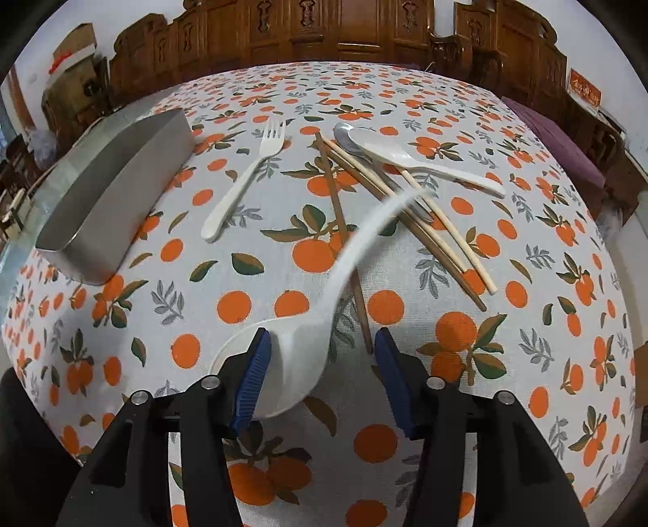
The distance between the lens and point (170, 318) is 14 cm.
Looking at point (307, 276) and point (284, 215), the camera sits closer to point (307, 276).
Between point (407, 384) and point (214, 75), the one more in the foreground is point (407, 384).
